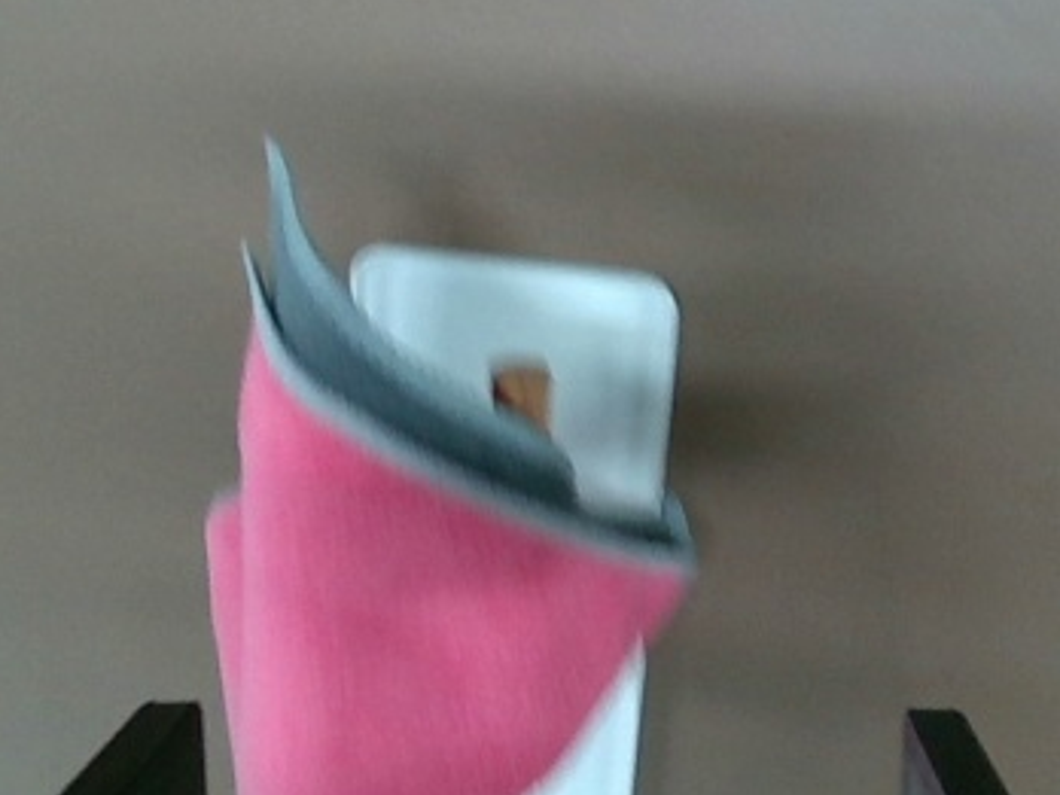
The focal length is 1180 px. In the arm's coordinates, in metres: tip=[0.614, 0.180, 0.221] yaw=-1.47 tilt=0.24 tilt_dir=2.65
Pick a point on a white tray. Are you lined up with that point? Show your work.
White tray: pixel (473, 315)
Where the gripper would land: (695, 280)
Error right in the picture ≈ -0.071 m
Error up in the picture ≈ -0.011 m
Picture right, in the arm's axes = (cos(yaw), sin(yaw)) = (cos(-1.47), sin(-1.47)) = (0.101, -0.995)
Picture up, in the arm's axes = (-sin(yaw), cos(yaw)) = (0.995, 0.101)
Move = error right × picture right + error up × picture up = -0.071 × (0.101, -0.995) + (-0.011) × (0.995, 0.101) = (-0.018, 0.070) m
Target = tip + move = (0.614, 0.180) + (-0.018, 0.070) = (0.596, 0.250) m
Distance to move = √((-0.018)² + 0.070²) = 0.072 m
Lined up (within 0.02 m)? 0.072 ≥ 0.02, so no
